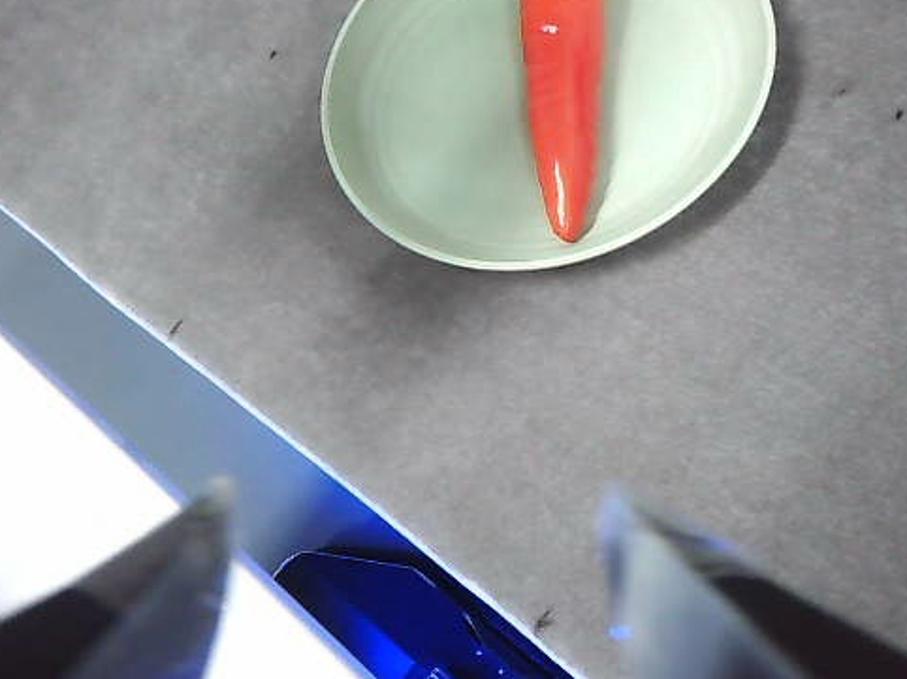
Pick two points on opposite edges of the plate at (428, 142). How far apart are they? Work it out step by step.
True size ~ 19.6 cm
Edges: (323, 97), (774, 72)
Size in the image = sqrt((774 - 323)**2 + (97 - 72)**2) = 452 px
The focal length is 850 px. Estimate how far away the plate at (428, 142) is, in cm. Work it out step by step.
Depth = focal length * true size / size in the image = 850 * 19.6 / 452 = 36.9 cm
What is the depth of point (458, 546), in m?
0.332
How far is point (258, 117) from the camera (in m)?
0.437
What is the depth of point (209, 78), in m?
0.456
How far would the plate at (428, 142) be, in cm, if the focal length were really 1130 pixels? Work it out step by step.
Depth = focal length * true size / size in the image = 1130 * 19.6 / 452 = 49.0 cm
